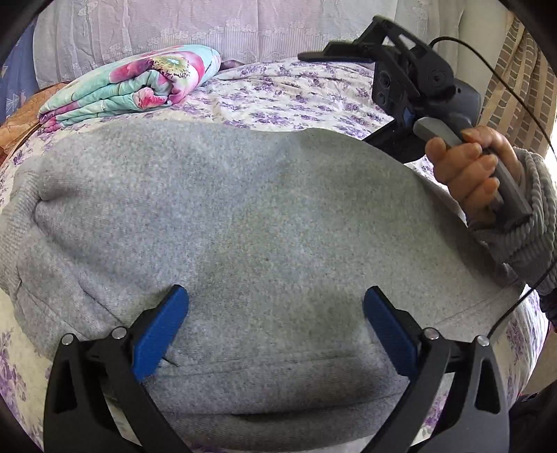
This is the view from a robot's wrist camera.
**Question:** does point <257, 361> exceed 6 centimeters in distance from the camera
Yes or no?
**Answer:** Yes

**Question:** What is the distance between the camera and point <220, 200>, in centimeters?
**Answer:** 12.1 centimeters or so.

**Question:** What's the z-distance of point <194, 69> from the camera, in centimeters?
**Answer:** 33.4 centimeters or so.

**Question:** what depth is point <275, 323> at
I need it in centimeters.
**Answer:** Around 9.9 centimeters.

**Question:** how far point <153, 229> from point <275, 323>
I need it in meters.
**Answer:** They're about 0.079 meters apart.

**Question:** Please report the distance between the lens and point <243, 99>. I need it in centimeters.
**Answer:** Roughly 41.1 centimeters.

